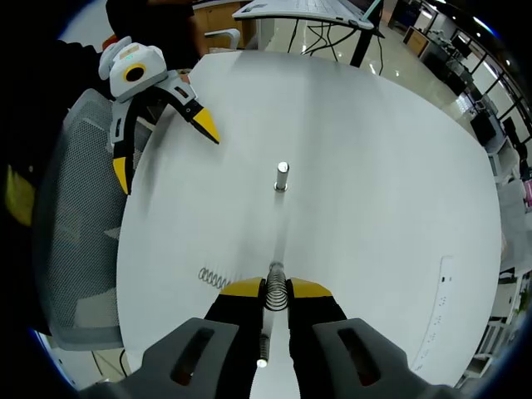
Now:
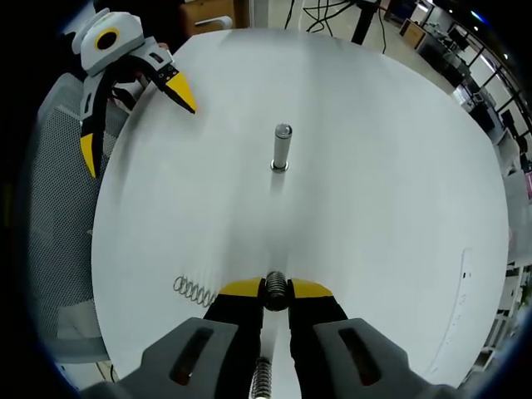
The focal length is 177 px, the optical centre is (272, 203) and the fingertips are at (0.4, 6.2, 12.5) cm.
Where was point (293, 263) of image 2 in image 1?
[292, 263]
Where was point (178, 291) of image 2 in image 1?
[201, 279]
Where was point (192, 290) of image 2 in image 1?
[212, 278]
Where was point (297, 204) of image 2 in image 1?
[294, 217]
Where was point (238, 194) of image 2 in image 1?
[249, 208]
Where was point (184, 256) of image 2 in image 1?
[202, 254]
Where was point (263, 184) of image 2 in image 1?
[268, 202]
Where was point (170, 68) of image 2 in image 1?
[195, 103]
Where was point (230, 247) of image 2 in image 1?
[241, 247]
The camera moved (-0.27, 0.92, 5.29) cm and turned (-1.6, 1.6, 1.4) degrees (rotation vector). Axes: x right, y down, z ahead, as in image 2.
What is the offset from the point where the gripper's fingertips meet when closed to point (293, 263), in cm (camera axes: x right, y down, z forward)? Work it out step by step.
In image 1: (292, 263)
Lens distortion: small
Without the rotation = (292, 263) rotated by (1.6, -1.6, -1.4) degrees = (288, 257)
Parallax in y = 257 - 263 = -6 px, too small to triangulate
Estimated depth ≈ 14.8 cm
Right of the camera ≈ 1.9 cm
Down from the camera ≈ 5.2 cm
From the fingertips = (right, down, depth) - fingertips = (1.9, 5.2, 14.8) - (0.4, 6.2, 12.5) = (1.5, -1.0, 2.3) cm
Between the fingers? no
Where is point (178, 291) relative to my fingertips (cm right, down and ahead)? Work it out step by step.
In image 1: (201, 279)
Lens distortion: too large to triangulate
Estimated depth ≈ 13.7 cm
Right of the camera ≈ -9.1 cm
Down from the camera ≈ 8.5 cm
From the fingertips = (right, down, depth) - fingertips = (-9.1, 8.5, 13.7) - (0.4, 6.2, 12.5) = (-9.5, 2.3, 1.2) cm
Between the fingers? no
